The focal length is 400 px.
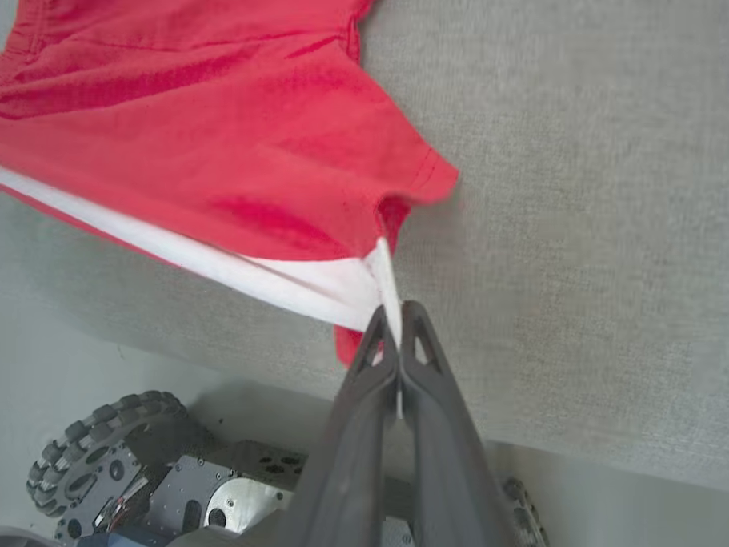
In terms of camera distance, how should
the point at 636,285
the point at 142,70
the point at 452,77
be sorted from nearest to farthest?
the point at 636,285 → the point at 452,77 → the point at 142,70

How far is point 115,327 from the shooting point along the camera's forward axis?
28.4cm

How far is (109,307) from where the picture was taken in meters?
0.287

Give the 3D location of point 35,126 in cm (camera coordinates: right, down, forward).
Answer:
(-20.3, -9.1, 26.8)

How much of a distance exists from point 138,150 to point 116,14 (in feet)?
0.329

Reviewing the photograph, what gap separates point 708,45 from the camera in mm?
176

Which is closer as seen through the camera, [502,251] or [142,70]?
[502,251]

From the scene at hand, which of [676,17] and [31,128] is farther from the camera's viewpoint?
[31,128]

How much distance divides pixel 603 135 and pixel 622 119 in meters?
0.012

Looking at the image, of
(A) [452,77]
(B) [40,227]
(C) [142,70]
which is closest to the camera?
(A) [452,77]

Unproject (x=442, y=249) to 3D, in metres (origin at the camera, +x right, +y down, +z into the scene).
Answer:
(0.042, -0.013, 0.209)

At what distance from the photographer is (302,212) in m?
0.213

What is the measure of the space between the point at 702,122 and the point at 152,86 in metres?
0.305

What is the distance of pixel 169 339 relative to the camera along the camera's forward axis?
266 mm

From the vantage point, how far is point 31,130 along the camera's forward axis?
0.267 m

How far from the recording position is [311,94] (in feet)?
0.771

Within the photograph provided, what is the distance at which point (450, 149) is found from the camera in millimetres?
213

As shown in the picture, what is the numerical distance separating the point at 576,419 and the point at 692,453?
54 mm

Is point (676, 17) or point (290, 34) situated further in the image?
point (290, 34)

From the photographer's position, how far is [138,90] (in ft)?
0.861

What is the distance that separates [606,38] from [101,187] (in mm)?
283

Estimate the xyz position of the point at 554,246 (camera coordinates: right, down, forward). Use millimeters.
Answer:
(96, -14, 190)

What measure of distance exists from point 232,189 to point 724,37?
261mm
